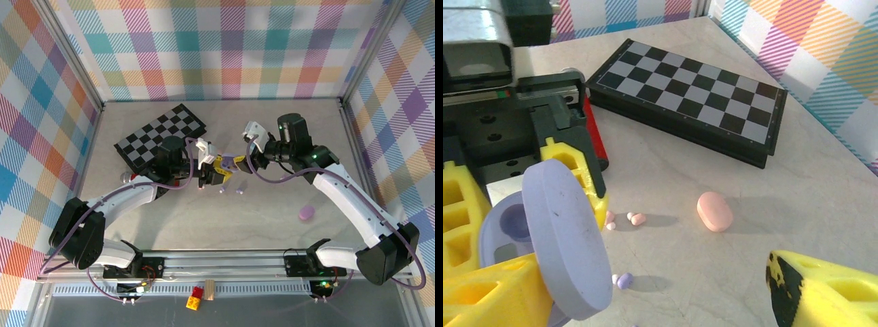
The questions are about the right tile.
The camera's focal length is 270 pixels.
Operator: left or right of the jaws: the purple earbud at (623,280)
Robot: Left
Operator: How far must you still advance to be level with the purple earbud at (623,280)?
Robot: 16.8 centimetres
